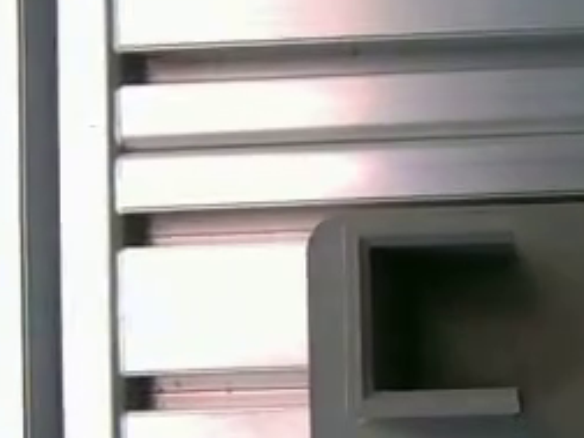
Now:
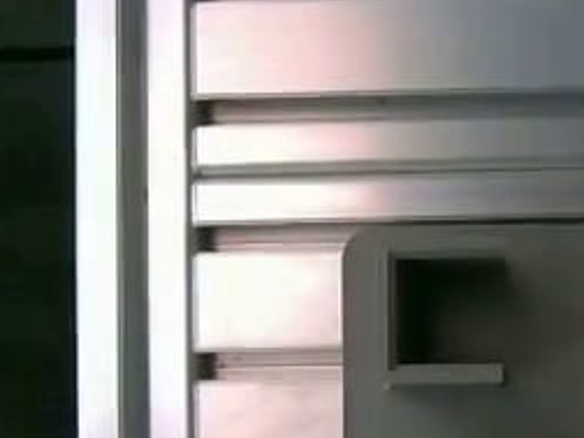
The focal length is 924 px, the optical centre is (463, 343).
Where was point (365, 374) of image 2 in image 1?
[335, 401]
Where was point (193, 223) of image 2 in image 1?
[118, 210]
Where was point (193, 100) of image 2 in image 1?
[116, 53]
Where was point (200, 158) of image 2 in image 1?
[125, 127]
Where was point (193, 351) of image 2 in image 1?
[120, 373]
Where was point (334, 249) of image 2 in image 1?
[298, 240]
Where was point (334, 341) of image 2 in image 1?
[300, 359]
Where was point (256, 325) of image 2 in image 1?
[199, 339]
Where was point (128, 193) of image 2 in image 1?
[35, 173]
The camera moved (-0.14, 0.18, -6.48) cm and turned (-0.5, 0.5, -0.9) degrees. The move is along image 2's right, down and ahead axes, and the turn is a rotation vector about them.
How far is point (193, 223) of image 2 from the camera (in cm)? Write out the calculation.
Match in image 1: (118, 210)
Lens distortion: small
Corrected for the turn = (118, 210) rotated by (0.5, -0.5, 0.9) degrees = (111, 196)
Disparity in x = 111 − 193 = -82 px
Pixels from centre = 111 − 463 = -352 px
Depth = (focal length × move right − pixels from centre × move ahead) ÷ disparity = (924 × (-0.14) − (-352) × (-6.48)) ÷ (-82) = (-129.36 − 2280.96) ÷ (-82) = -2410.32 ÷ (-82) = 29.4 cm
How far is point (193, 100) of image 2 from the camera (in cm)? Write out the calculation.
Match in image 1: (116, 53)
Lens distortion: small
Corrected for the turn = (116, 53) rotated by (0.5, -0.5, 0.9) degrees = (110, 38)
Disparity in x = 110 − 193 = -83 px
Pixels from centre = 110 − 463 = -353 px
Depth = (focal length × move right − pixels from centre × move ahead) ÷ disparity = (924 × (-0.14) − (-353) × (-6.48)) ÷ (-83) = (-129.36 − 2287.44) ÷ (-83) = -2416.8 ÷ (-83) = 29.1 cm
